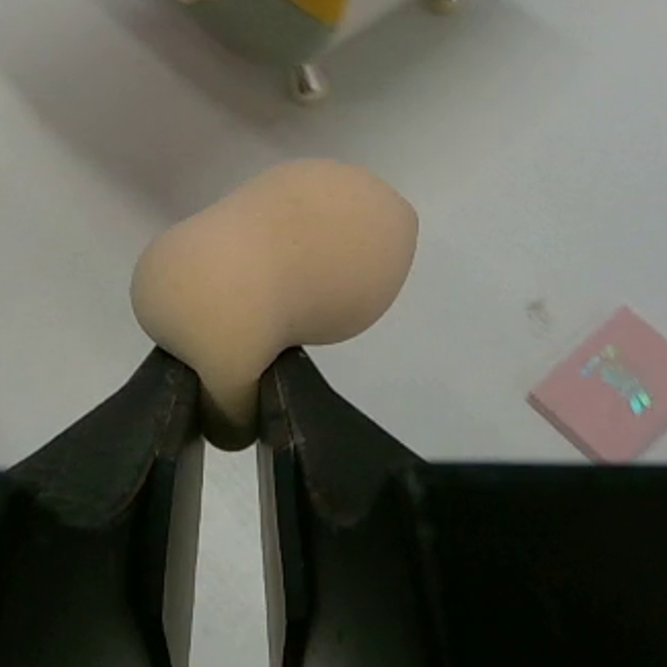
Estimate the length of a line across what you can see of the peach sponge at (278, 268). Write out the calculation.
Real size ≈ 4.4 cm
Opposite edges: (177, 357), (381, 179)
Size in the image = √((381 - 177)² + (357 - 179)²) = 271 px
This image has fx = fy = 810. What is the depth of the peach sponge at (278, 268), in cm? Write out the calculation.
Depth = focal length × real size / size in the image = 810 × 4.4 / 271 = 13.2 cm
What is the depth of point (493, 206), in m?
0.460
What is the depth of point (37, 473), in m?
0.078
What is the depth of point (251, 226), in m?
0.124
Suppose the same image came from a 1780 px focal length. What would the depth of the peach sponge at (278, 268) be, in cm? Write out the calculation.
Depth = focal length × real size / size in the image = 1780 × 4.4 / 271 = 28.9 cm
